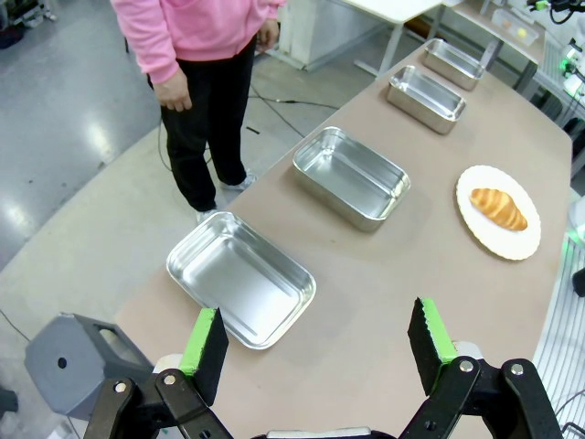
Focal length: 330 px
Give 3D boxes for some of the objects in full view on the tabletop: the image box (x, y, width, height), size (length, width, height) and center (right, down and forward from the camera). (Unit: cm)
1. metal tray: [166, 212, 150, 137], [18.5, 12.5, 5.0], [-7.2, 8.4, 45.2] cm
2. metal tray: [293, 127, 117, 104], [18.5, 14.1, 5.5], [9.5, -7.0, 55.9] cm

